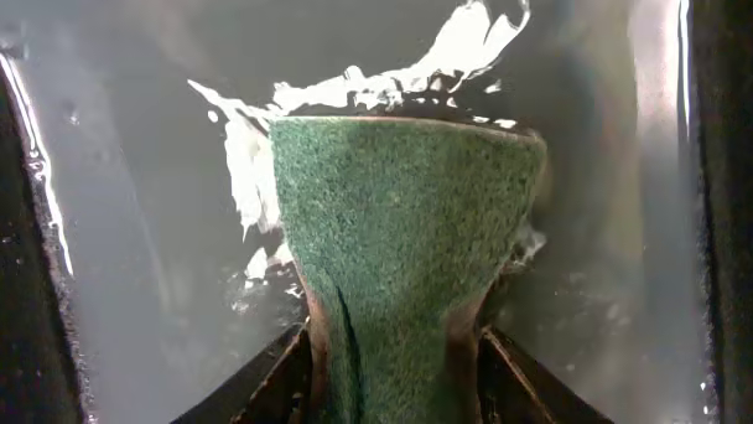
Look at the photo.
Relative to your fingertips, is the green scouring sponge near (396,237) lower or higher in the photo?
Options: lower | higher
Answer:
higher
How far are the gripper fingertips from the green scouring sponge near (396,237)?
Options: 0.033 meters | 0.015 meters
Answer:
0.033 meters
